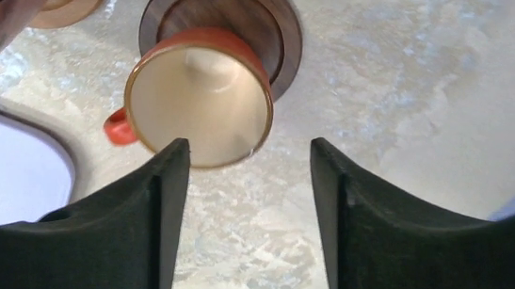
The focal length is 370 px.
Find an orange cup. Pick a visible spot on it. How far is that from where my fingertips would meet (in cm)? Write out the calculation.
Where the fingertips would meet: pixel (250, 144), depth ~ 15.0 cm
Orange cup: pixel (200, 88), depth ~ 20.7 cm
Ahead = object depth - fingertip depth = 20.7 - 15.0 = 5.7 cm
Right of the fingertips ~ -2.8 cm
Down from the fingertips ~ -2.5 cm
Straight-line distance = sqrt(ahead**2 + right**2 + down**2) = sqrt(5.7**2 + (-2.8)**2 + (-2.5)**2) = 6.8 cm
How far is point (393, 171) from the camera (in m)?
0.256
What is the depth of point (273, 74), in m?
0.212
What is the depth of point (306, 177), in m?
0.260
